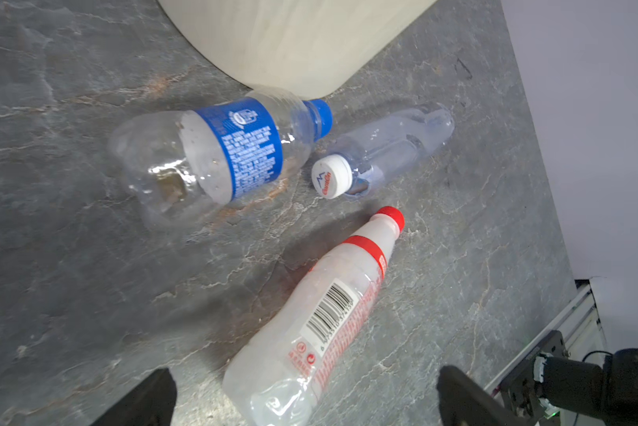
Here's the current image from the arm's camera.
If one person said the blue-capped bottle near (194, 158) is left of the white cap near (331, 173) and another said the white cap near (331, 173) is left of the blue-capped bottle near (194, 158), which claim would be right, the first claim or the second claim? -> the first claim
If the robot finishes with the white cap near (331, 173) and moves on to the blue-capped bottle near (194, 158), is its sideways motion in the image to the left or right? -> left
